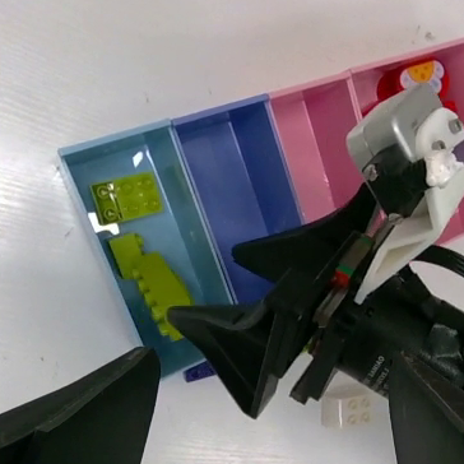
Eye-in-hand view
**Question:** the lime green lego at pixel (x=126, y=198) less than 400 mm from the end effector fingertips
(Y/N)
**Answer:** Y

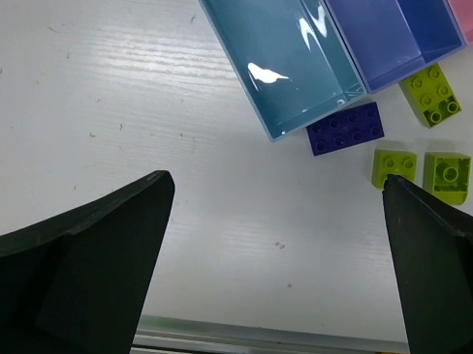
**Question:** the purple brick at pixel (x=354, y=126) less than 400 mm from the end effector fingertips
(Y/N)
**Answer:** Y

